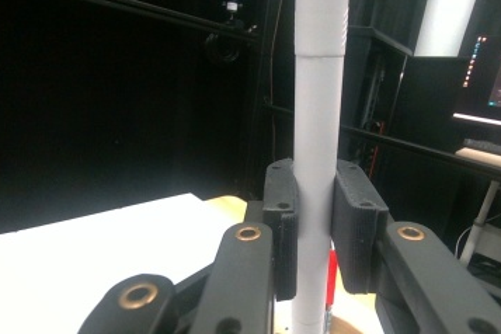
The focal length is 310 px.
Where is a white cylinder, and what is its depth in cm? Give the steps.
Position in the image: (446, 13)
Endpoints: (422, 21), (464, 31)
Size in pixels = sqrt((464 - 422)^2 + (31 - 21)^2) = 43 px
Physical size ≈ 24.5 cm
Distance = focal length * physical size / size in pixels = 310 * 24.5 / 43 = 176.6 cm
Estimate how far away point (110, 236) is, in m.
0.40
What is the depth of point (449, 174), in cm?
153.1
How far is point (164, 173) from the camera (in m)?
1.27
